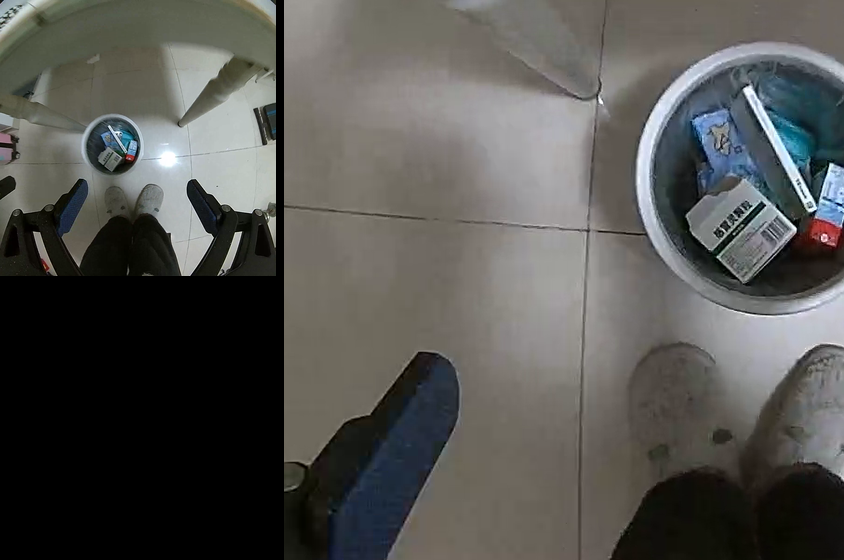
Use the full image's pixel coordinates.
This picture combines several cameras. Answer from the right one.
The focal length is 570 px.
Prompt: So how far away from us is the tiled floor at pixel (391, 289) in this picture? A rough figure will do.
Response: 81 centimetres.

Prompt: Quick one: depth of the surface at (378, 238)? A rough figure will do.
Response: 81 centimetres or so.

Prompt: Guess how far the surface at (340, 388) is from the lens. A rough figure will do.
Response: 86 centimetres or so.

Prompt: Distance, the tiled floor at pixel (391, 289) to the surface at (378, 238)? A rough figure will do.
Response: About 8 centimetres apart.

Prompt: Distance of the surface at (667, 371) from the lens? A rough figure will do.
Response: 71 centimetres, roughly.

